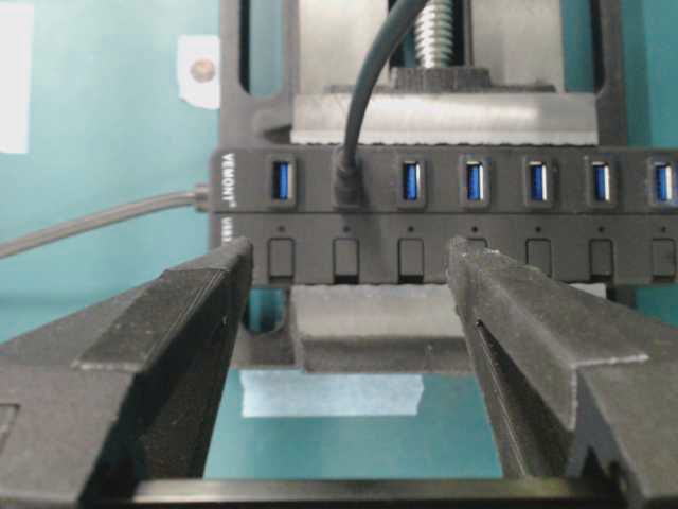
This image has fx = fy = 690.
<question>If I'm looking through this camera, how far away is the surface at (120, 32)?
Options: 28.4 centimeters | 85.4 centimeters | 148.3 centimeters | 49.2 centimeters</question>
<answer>28.4 centimeters</answer>
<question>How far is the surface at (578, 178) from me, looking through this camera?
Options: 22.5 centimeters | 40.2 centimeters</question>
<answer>22.5 centimeters</answer>
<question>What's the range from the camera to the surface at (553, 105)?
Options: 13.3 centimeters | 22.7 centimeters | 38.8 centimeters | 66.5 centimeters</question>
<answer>22.7 centimeters</answer>
